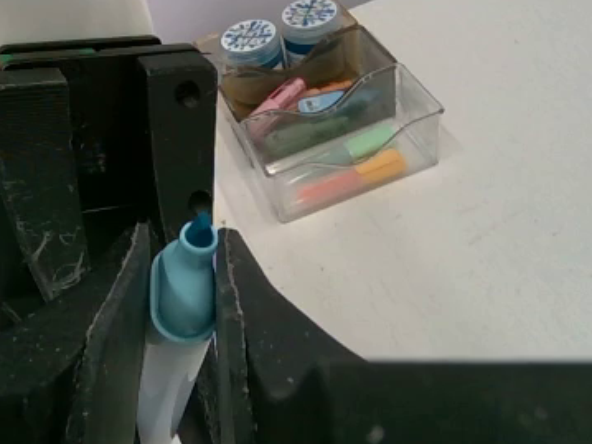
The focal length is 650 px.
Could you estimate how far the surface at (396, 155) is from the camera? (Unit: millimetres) around 586 millimetres
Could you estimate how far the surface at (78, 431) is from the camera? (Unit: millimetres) around 61 millimetres
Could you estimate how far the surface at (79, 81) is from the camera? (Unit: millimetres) around 176 millimetres
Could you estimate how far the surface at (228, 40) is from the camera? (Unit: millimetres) around 655 millimetres
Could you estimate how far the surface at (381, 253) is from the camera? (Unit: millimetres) around 544 millimetres
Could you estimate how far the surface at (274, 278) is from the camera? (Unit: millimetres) around 543 millimetres
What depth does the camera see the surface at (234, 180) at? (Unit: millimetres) around 625 millimetres
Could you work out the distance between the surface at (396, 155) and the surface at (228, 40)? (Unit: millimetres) around 215 millimetres
